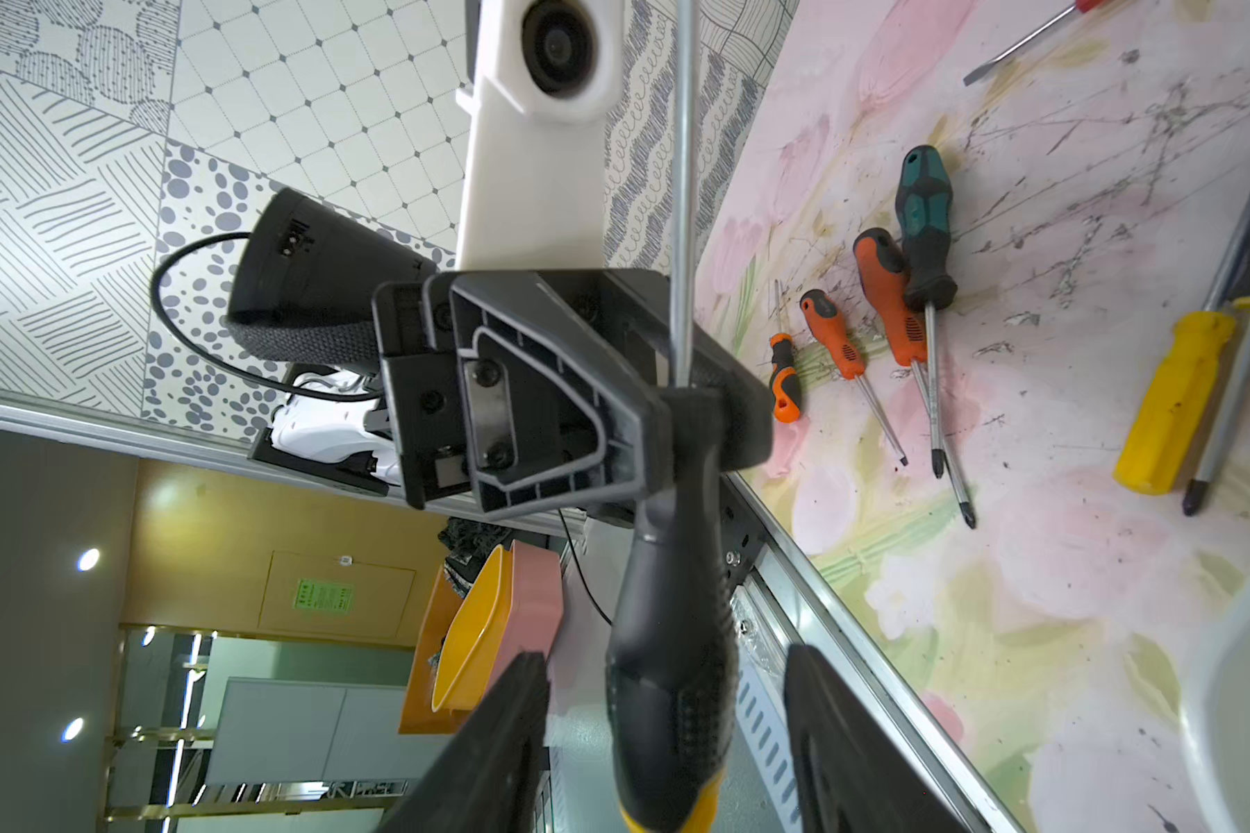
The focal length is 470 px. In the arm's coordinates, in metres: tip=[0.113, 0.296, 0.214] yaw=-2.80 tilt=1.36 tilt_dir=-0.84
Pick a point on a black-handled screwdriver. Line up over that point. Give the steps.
Black-handled screwdriver: at (672, 648)
Where the gripper would land: (662, 673)
Offset right in the picture ≈ 0.008 m
Offset up in the picture ≈ 0.002 m
Picture right, in the arm's axes = (cos(yaw), sin(yaw)) = (cos(-2.80), sin(-2.80)) = (-0.942, -0.335)
Picture up, in the arm's axes = (-sin(yaw), cos(yaw)) = (0.335, -0.942)
Move = offset right × picture right + offset up × picture up = 0.008 × (-0.942, -0.335) + 0.002 × (0.335, -0.942) = (-0.007, -0.005) m
New position = tip + move = (0.113, 0.296) + (-0.007, -0.005) = (0.106, 0.291) m
Distance to move = √((-0.007)² + (-0.005)²) = 0.009 m
Lined up to begin with (within 0.02 m)? 0.009 < 0.02, so yes
